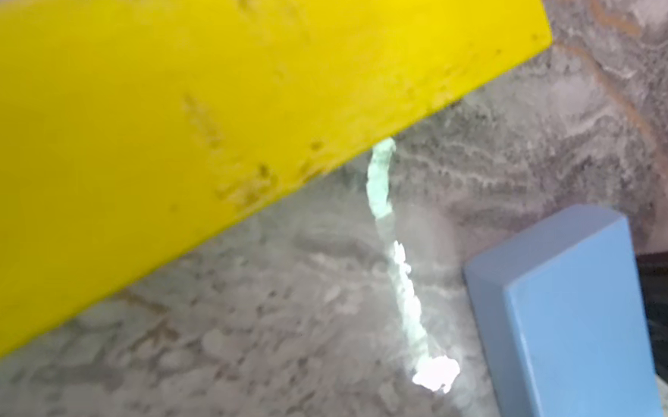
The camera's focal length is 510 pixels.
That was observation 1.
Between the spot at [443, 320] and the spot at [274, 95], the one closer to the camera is the spot at [274, 95].
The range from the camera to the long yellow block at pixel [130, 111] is six centimetres.
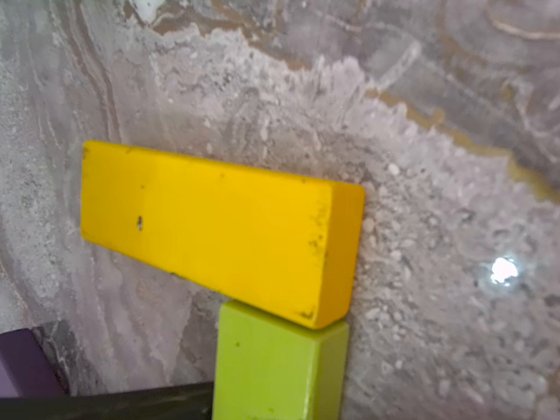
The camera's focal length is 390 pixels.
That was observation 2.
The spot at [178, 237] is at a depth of eleven centimetres.
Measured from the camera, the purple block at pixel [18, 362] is eighteen centimetres away.
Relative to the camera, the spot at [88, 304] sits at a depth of seventeen centimetres.
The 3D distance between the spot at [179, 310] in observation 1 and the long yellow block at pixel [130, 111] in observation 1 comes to three centimetres.
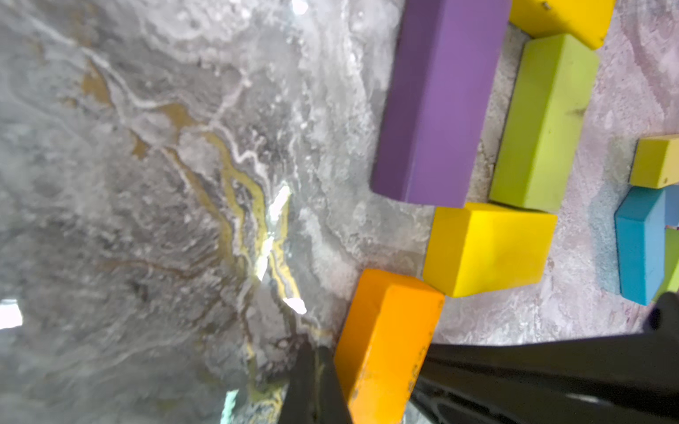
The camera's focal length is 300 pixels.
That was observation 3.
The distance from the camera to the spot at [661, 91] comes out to twenty-one centimetres.
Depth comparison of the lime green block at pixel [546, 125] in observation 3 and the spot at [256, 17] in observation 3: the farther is the lime green block at pixel [546, 125] in observation 3.
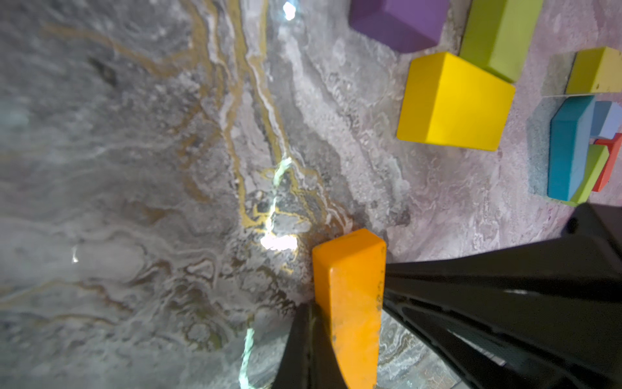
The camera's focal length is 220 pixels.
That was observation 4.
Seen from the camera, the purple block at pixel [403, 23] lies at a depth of six centimetres.
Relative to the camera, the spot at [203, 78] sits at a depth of six centimetres.
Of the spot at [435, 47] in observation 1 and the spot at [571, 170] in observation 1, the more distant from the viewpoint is the spot at [571, 170] in observation 1.
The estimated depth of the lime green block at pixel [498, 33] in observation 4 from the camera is nine centimetres.
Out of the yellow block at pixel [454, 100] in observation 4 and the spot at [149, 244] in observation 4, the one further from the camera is the yellow block at pixel [454, 100] in observation 4.
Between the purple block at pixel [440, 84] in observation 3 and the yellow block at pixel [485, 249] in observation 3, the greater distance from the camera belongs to the yellow block.
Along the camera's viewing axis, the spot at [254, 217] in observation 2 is nine centimetres out.
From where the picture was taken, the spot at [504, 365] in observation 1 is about nine centimetres away.
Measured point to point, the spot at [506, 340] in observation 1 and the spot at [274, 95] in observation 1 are five centimetres apart.
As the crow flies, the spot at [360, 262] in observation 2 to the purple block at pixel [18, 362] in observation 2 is sixteen centimetres.
